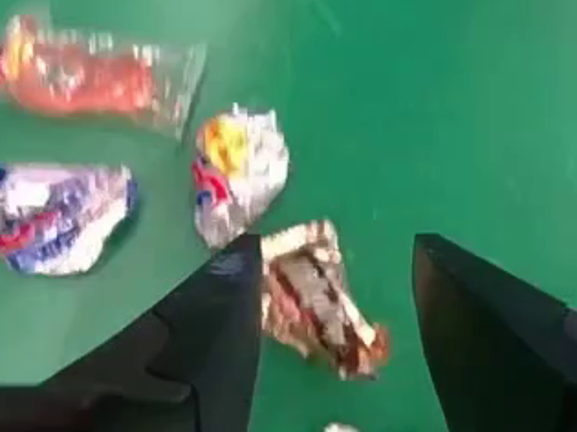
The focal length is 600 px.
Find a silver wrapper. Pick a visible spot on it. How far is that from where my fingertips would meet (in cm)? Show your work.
Where the fingertips would meet: pixel (354, 269), depth ≈ 10.9 cm
Silver wrapper: pixel (244, 156), depth ≈ 18.4 cm
Forward = object depth - fingertip depth = 18.4 - 10.9 = 7.5 cm
Right of the fingertips ≈ -2.6 cm
Down from the fingertips ≈ -2.2 cm
Total distance = √(forward² + right² + down²) = √(7.5² + (-2.6)² + (-2.2)²) = 8.2 cm
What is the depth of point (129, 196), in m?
0.18
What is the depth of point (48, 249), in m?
0.17
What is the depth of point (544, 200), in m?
0.22
